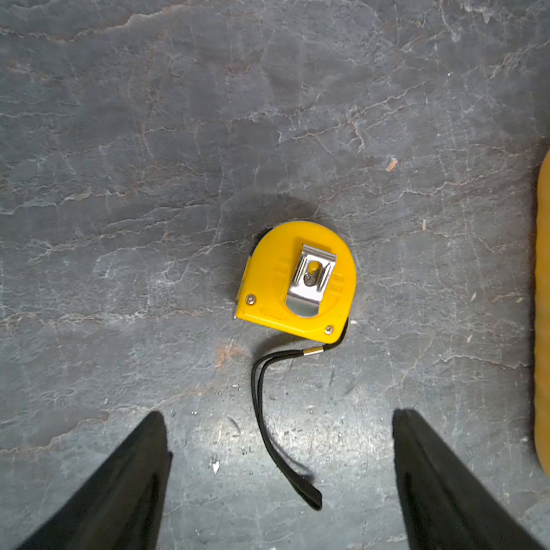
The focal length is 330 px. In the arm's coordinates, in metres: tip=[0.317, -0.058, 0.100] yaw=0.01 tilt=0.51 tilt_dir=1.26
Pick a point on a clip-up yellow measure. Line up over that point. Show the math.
Clip-up yellow measure: at (299, 278)
Spot straight below the gripper: (247, 346)
Offset right in the picture: about 0.023 m
Offset up in the picture: about 0.037 m
Picture right, in the arm's axes = (cos(yaw), sin(yaw)) = (cos(0.01), sin(0.01)) = (1.000, 0.010)
Picture up, in the arm's axes = (-sin(yaw), cos(yaw)) = (-0.010, 1.000)
Move = offset right * picture right + offset up * picture up = 0.023 * (1.000, 0.010) + 0.037 * (-0.010, 1.000) = (0.023, 0.037) m
Target = tip + move = (0.317, -0.058) + (0.023, 0.037) = (0.340, -0.021) m
Length of the move = sqrt(0.023^2 + 0.037^2) = 0.044 m
Lined up already (within 0.02 m)? 0.044 >= 0.02, so no
